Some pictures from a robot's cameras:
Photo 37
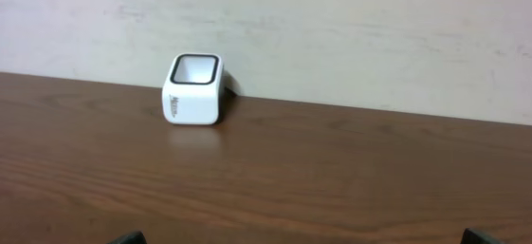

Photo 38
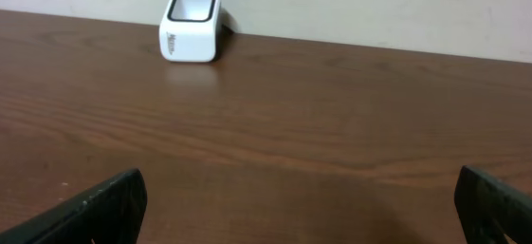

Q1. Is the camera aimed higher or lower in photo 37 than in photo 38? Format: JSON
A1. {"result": "higher"}

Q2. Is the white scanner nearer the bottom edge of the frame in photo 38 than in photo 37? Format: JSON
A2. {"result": "no"}

